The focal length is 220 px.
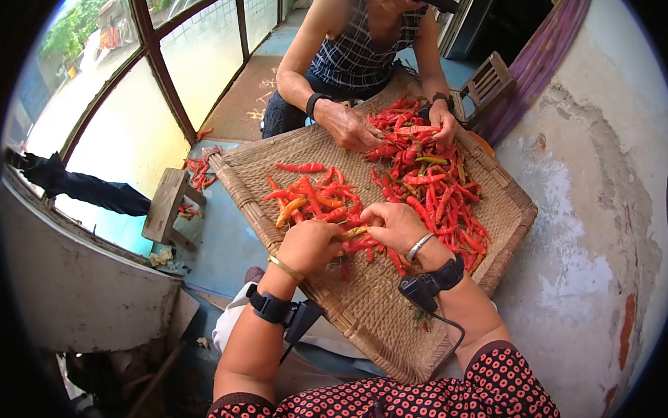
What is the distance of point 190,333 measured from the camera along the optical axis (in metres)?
0.581

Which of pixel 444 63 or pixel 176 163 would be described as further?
pixel 444 63

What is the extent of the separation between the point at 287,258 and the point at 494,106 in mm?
890

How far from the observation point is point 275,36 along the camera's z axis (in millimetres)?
1447

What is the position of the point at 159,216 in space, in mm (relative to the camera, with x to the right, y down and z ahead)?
(-597, 33, 596)

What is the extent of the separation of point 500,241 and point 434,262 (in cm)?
39.2

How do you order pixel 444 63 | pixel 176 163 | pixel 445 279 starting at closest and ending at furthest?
pixel 445 279
pixel 176 163
pixel 444 63

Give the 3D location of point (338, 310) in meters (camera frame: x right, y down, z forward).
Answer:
(0.006, 0.152, 0.313)

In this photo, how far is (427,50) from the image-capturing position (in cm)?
51.0

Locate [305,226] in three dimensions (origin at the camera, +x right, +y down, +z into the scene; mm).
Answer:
(-41, 25, 323)

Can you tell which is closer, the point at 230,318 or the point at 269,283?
the point at 269,283

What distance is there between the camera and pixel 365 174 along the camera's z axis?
0.529 m

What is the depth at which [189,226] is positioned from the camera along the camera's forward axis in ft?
2.590

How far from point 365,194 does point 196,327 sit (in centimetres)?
72.6

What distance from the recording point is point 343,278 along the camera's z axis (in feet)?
1.320

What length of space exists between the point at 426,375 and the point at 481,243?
39.1 centimetres

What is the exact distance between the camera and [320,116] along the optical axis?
0.433 meters

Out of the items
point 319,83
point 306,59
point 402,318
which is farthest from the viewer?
point 319,83

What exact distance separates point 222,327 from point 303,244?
0.724 feet

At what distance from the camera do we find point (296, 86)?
1.491 ft

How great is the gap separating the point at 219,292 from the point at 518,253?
112.6 cm

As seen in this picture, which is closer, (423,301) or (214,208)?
(423,301)

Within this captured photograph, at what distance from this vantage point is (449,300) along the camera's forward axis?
277 mm
